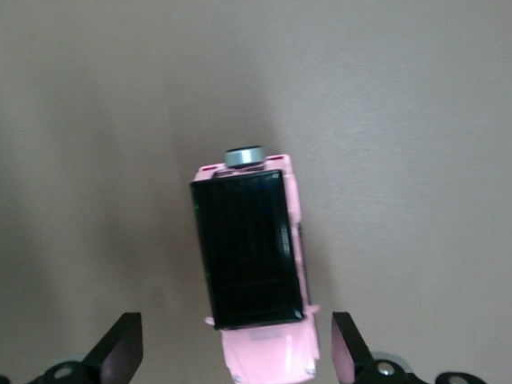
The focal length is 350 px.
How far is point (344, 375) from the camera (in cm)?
12.8
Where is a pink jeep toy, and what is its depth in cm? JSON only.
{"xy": [258, 280], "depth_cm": 16.1}
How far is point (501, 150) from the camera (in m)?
0.194
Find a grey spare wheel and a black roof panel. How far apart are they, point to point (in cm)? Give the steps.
Grey spare wheel: at (244, 155), depth ≈ 16.9 cm
Black roof panel: at (248, 249), depth ≈ 15.9 cm
Difference across the image ≈ 4.4 cm
Depth difference = 16.9 − 15.9 = 1.0 cm
Distance = √(difference across the image² + depth difference²) = √(4.4² + 1.0²) = 4.5 cm
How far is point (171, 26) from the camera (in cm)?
19.7
